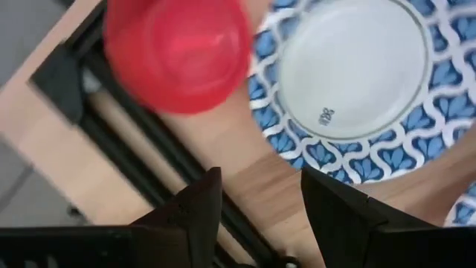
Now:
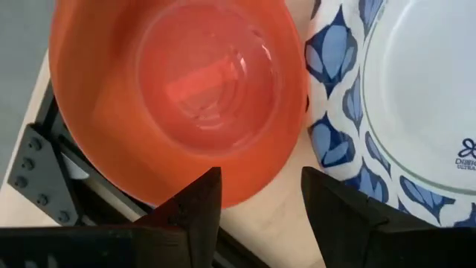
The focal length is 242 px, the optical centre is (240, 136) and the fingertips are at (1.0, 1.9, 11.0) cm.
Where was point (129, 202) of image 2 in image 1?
[123, 112]
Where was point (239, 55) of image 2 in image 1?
[219, 33]
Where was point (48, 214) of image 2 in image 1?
[61, 110]
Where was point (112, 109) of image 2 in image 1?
[129, 40]
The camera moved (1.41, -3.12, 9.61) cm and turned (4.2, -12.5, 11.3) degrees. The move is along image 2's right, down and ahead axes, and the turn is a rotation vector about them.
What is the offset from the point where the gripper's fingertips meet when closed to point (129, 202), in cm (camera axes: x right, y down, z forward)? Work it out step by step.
Same point in image 1: (123, 112)
Lens distortion: small
With the camera's turn undone = (123, 112) rotated by (-4.2, 12.5, -11.3) degrees = (182, 148)
Disparity in y = 148 − 202 = -54 px
Pixels from centre = 148 − 136 = 12 px
Depth = (focal length × move down − pixels from centre × move ahead) / disparity = (242 × (-3.12) − 12 × 9.61) / (-54) = (-755.04 − 115.32) / (-54) = -870.36 / (-54) = 16.1 cm
Right of the camera = (x − centre x) × depth / focal length = (129 − 240) × 16.1 / 242 = -7.4 cm
Down from the camera = (y − centre y) × depth / focal length = (202 − 136) × 16.1 / 242 = 4.4 cm
Offset = (right, down, depth) − fingertips = (-7.4, 4.4, 16.1) − (1.0, 1.9, 11.0) = (-8.4, 2.5, 5.1) cm
Would closing now pinch that exact spot? no
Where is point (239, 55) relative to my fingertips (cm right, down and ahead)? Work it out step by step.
Same point in image 1: (219, 33)
Lens distortion: small
With the camera's turn undone = (219, 33) rotated by (-4.2, 12.5, -11.3) degrees = (254, 54)
Disparity in x = 254 − 239 = 15 px
Pixels from centre = 254 − 240 = 14 px
Depth = (focal length × move right − pixels from centre × move ahead) / disparity = (242 × 1.41 − 14 × 9.61) / 15 = (341.22 − 134.54) / 15 = 206.68 / 15 = 13.8 cm
Right of the camera = (x − centre x) × depth / focal length = (239 − 240) × 13.8 / 242 = -0.1 cm
Down from the camera = (y − centre y) × depth / focal length = (55 − 136) × 13.8 / 242 = -4.6 cm
Offset = (right, down, depth) − fingertips = (-0.1, -4.6, 13.8) − (1.0, 1.9, 11.0) = (-1.1, -6.5, 2.8) cm
Would closing now pinch that exact spot? no
